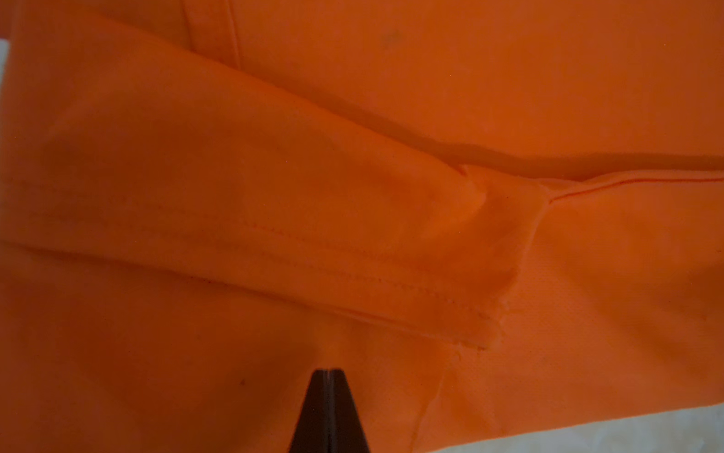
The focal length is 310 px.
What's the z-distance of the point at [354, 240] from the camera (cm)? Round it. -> ~11 centimetres
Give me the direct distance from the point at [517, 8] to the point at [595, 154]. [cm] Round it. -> ~6 centimetres
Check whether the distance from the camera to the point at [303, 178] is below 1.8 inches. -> nope
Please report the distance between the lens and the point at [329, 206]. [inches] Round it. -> ~4 inches
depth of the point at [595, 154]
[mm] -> ~136 millimetres
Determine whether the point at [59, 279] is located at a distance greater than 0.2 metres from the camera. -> nope
